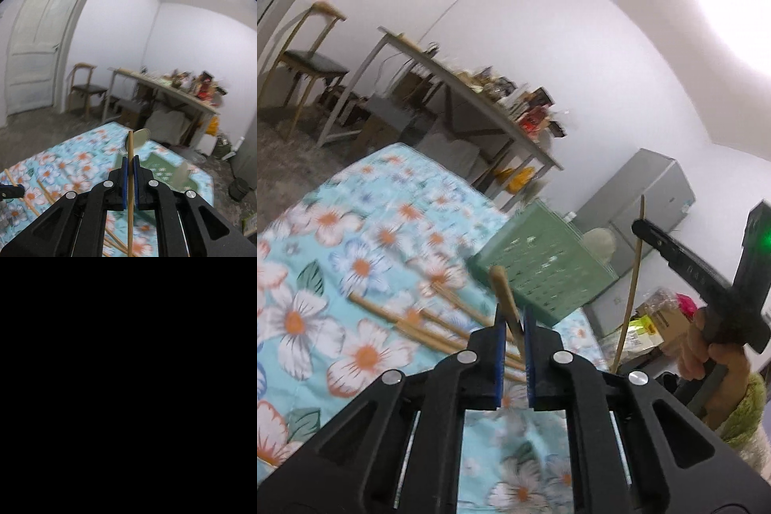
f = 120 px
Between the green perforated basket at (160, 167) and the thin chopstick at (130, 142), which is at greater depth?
Probably the green perforated basket.
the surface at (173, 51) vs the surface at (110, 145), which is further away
The farther one is the surface at (173, 51).
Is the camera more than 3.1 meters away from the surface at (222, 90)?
nope
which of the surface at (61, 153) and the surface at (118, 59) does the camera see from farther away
The farther one is the surface at (118, 59).
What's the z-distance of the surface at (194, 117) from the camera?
1.59 meters or so.
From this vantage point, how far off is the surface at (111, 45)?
Estimated at 1.58 meters.
